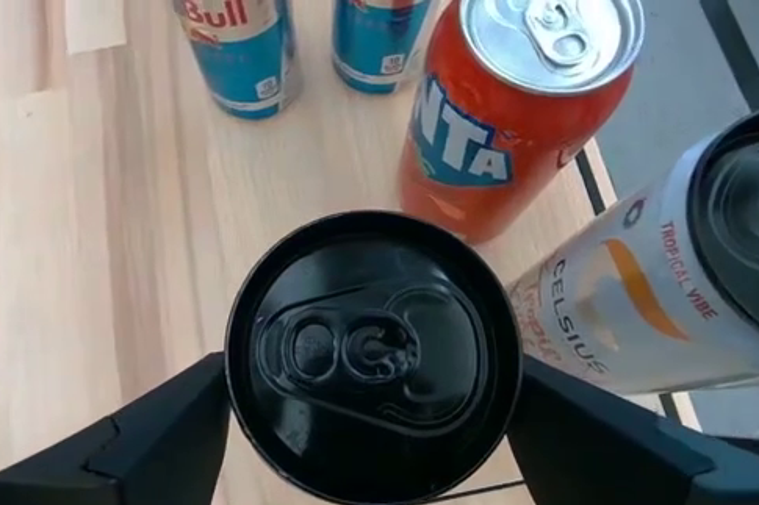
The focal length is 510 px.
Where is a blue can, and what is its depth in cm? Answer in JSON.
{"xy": [238, 30], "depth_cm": 21.6}
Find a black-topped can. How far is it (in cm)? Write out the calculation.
Position in the image: (374, 349)
Edge pixels: (227, 358), (520, 358)
Size in pixels = 520 - 227 = 293 px
Actual size: about 5.5 cm
Distance = focal length * actual size / size in pixels = 510 * 5.5 / 293 = 9.6 cm
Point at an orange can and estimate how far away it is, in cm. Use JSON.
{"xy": [523, 86], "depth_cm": 14.6}
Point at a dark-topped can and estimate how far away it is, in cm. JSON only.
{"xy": [673, 304], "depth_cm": 10.8}
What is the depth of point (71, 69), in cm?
34.7
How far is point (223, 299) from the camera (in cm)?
30.3
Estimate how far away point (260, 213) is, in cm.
27.1
